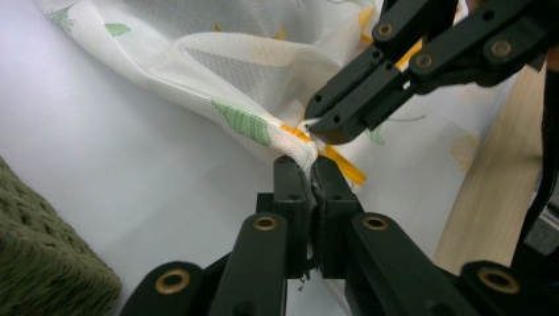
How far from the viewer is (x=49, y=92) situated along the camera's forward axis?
0.179 m

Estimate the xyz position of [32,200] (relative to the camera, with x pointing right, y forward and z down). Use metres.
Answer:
(-0.104, 0.120, 0.018)

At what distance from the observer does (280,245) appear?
6.1 cm

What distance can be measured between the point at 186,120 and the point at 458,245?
0.199m

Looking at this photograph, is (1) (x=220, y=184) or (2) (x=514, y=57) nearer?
(2) (x=514, y=57)

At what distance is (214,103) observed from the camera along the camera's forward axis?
0.327ft

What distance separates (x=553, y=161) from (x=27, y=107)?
390 millimetres

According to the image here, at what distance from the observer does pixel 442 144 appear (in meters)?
0.231

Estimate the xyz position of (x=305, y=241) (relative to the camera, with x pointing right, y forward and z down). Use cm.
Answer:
(0.7, 7.7, 2.3)

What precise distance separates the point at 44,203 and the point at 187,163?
7.0cm

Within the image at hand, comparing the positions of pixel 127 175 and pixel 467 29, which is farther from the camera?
pixel 127 175

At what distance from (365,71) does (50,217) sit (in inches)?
5.74

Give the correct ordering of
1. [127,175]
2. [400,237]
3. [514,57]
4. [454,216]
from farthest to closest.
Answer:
[454,216] → [127,175] → [514,57] → [400,237]

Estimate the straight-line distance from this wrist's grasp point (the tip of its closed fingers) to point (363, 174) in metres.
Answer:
0.096

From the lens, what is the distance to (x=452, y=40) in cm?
10.3

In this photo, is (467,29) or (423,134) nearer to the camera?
(467,29)

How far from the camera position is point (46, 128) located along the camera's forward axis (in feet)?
0.544

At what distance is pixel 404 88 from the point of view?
0.402 ft

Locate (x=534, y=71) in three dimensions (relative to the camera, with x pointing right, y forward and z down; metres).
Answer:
(0.307, 0.339, -0.103)

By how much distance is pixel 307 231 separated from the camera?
7.9 cm

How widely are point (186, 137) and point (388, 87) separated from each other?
0.404ft

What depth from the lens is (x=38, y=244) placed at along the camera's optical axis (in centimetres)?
7.3

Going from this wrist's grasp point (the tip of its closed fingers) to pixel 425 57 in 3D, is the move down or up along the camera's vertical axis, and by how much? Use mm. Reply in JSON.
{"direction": "up", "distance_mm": 45}

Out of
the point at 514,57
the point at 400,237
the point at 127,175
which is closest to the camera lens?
the point at 400,237

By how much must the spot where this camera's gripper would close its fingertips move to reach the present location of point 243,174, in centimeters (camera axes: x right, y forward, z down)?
(-3.2, 6.5, 0.4)

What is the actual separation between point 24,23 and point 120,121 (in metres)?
0.119

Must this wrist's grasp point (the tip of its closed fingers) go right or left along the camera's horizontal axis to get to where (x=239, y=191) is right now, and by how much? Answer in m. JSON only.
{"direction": "left", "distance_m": 0.034}
